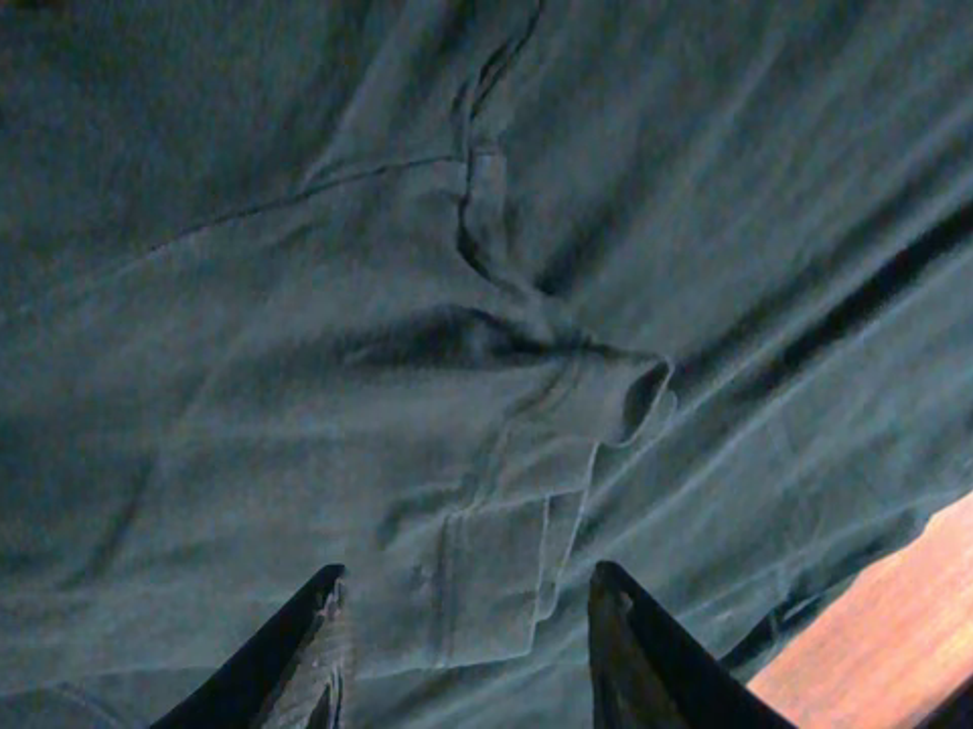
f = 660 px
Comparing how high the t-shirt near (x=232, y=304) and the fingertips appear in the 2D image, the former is higher.
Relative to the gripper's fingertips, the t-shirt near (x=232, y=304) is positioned 4.6 centimeters left, 2.7 centimeters up and 4.7 centimeters forward.
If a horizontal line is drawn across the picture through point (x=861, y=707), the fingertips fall above it.
